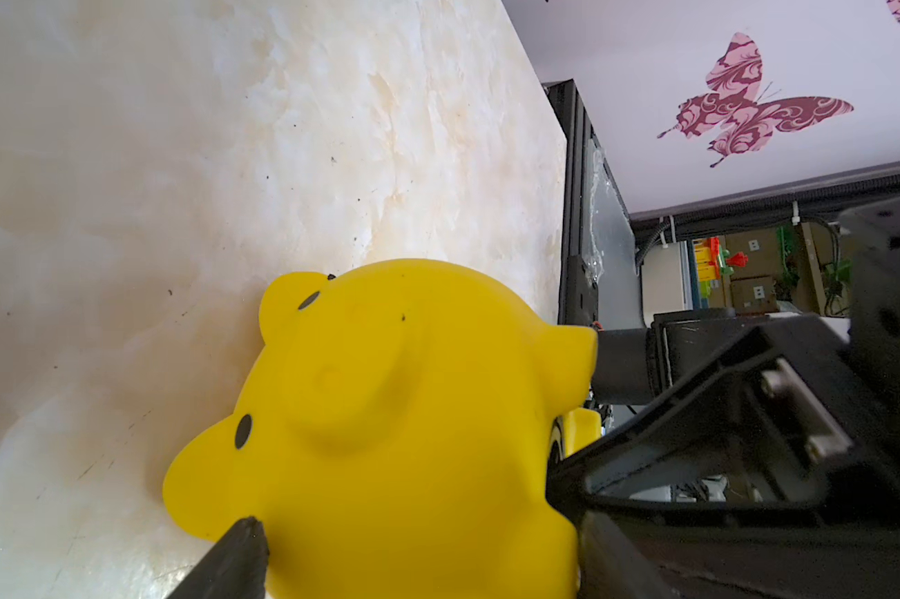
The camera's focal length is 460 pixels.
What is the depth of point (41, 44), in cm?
12.1
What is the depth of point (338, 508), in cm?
9.7
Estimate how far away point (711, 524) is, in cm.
10.9
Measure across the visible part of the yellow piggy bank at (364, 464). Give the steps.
Actual size ~ 9.7 cm
Endpoints: (179, 453), (545, 476)
Apparent size = sqrt((545 - 179)**2 + (476 - 453)**2) = 367 px
